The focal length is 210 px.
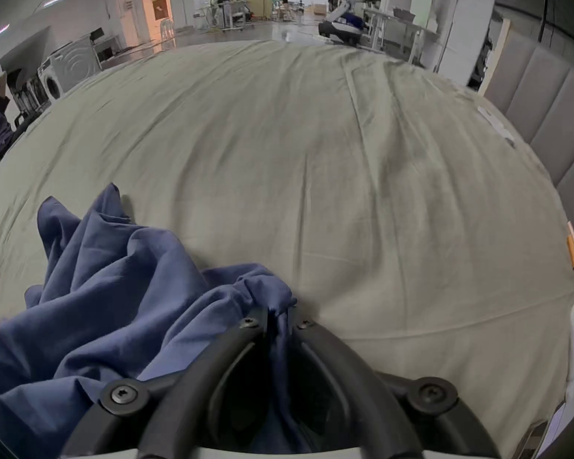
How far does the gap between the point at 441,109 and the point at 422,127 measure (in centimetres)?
14.3

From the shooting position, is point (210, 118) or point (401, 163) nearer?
point (401, 163)

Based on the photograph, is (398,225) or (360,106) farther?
(360,106)

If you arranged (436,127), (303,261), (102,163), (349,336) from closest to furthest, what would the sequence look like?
(349,336)
(303,261)
(102,163)
(436,127)

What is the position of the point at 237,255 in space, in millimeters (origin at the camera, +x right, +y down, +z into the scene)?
(-32, 17, 130)

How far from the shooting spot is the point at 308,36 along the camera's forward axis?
266.7cm

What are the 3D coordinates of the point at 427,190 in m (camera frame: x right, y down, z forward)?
(0.134, -0.036, 0.169)

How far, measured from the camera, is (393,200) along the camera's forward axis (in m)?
0.159

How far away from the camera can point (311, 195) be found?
0.515ft

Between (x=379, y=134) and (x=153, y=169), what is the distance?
0.239 metres

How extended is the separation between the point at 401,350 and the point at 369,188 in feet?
0.408

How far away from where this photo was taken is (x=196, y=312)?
101 mm

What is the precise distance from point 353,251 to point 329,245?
0.055 ft

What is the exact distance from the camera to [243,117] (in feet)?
0.687

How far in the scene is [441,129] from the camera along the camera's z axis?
0.234 m

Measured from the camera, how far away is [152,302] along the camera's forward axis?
10.7cm

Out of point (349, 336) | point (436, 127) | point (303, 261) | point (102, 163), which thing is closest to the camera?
point (349, 336)

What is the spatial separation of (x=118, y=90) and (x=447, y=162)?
627 mm

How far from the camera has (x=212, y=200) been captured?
0.493 ft

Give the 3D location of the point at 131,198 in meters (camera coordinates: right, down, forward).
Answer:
(-0.135, -0.026, 0.148)

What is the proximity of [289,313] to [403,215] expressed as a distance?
0.389 ft

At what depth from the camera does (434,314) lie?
114mm

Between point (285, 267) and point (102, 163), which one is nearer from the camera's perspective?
point (285, 267)
